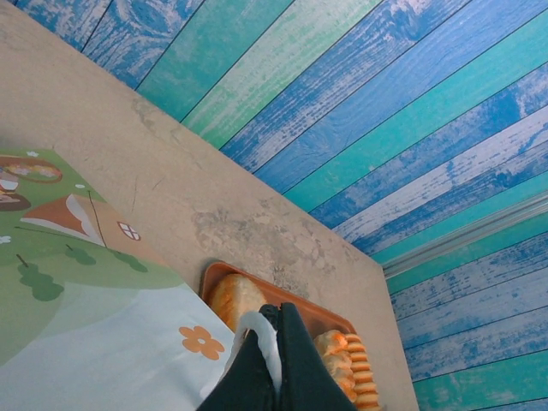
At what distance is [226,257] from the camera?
20.87 inches

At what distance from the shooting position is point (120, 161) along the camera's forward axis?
0.468 meters

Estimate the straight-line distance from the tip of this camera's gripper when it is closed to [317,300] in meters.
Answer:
0.586

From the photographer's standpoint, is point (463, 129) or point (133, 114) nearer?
point (133, 114)

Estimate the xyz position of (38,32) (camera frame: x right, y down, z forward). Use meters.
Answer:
(-0.338, -0.246, 0.471)

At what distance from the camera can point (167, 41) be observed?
531 mm

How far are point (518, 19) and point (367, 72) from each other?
24.0 centimetres

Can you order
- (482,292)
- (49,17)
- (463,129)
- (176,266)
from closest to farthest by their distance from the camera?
(176,266), (49,17), (463,129), (482,292)

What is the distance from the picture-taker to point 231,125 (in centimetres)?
65.0

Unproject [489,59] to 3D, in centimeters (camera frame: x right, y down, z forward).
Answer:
(37.1, -25.4, 57.3)

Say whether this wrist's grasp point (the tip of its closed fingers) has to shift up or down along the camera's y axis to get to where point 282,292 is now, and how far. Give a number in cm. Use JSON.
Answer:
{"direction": "down", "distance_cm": 11.6}

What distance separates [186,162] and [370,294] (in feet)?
1.847

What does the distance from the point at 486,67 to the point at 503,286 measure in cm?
51.7

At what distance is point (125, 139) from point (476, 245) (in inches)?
34.70

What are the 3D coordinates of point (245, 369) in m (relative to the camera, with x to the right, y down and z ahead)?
(-0.006, 0.030, 0.061)

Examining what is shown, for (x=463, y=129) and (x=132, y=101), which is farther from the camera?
(x=463, y=129)

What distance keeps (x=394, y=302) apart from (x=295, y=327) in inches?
39.11

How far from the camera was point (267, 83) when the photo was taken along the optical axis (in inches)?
23.27

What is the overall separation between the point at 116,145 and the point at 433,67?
1.770 ft

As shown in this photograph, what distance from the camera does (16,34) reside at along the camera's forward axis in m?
0.444

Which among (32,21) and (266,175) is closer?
(32,21)

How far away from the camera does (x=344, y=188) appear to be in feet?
2.584

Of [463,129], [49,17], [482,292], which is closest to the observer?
[49,17]

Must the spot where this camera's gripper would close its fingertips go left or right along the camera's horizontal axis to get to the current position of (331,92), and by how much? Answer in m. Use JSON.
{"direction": "right", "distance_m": 0.102}

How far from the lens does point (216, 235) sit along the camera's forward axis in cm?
53.7

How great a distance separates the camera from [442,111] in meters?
0.646

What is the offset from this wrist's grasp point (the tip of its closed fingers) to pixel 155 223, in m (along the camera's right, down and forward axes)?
(-0.167, -0.009, 0.366)
